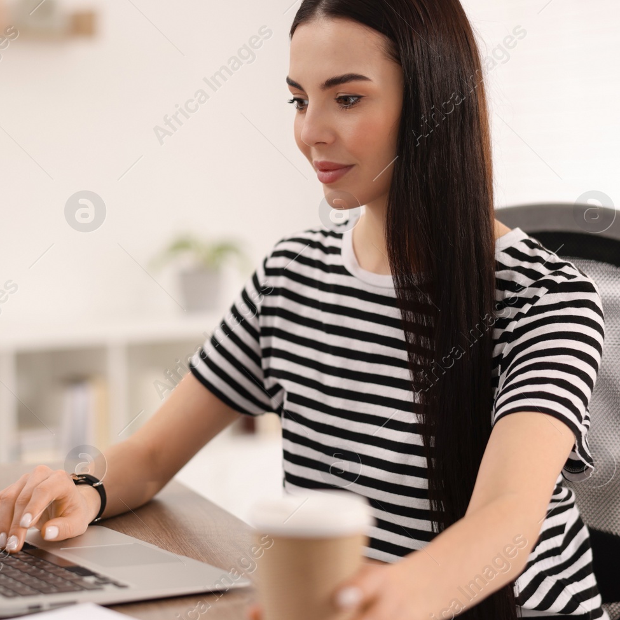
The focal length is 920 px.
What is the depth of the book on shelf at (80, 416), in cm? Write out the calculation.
Endpoints: (100, 377), (62, 454)
Actual size ≈ 27.8 cm
Apparent size = √((100 - 62)² + (454 - 377)²) = 86 px
Depth = focal length · actual size / apparent size = 920 · 27.8 / 86 = 297.4 cm
